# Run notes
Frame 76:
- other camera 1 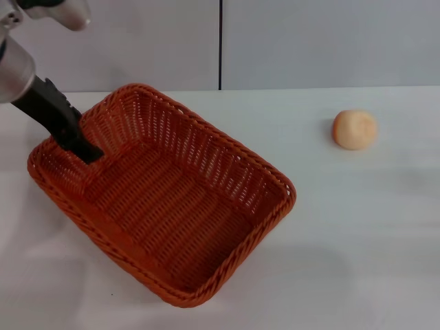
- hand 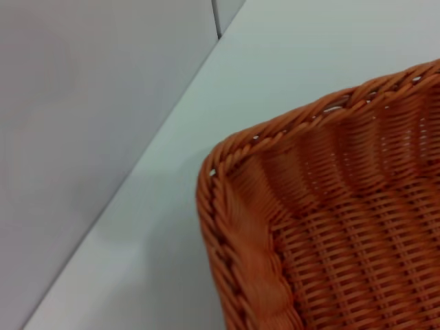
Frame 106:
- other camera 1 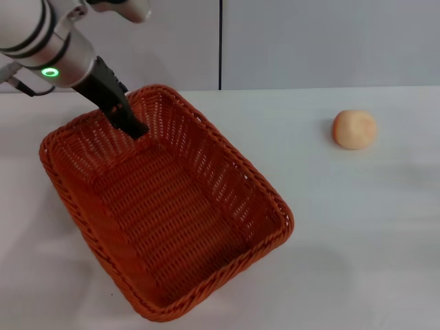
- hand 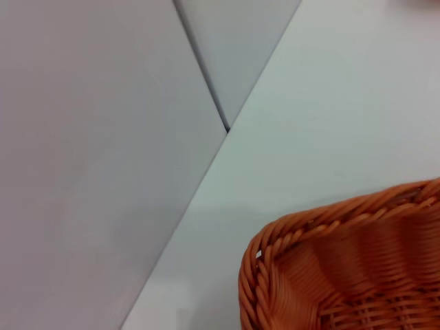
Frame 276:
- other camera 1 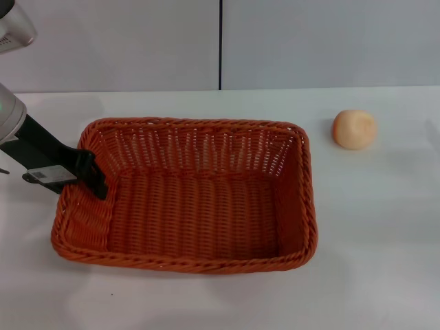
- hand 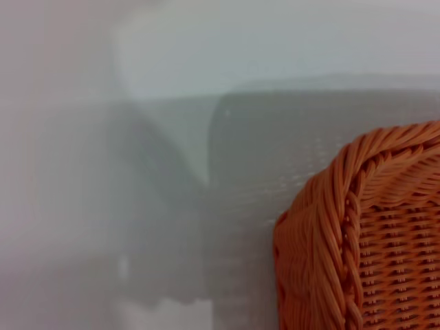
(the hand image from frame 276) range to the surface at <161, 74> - 25.6 centimeters
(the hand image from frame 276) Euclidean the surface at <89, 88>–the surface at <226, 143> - 8.9 centimeters
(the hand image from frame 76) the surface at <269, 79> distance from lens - 37.0 centimeters
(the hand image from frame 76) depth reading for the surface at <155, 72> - 31.1 centimeters
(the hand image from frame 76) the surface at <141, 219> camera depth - 33.8 centimeters
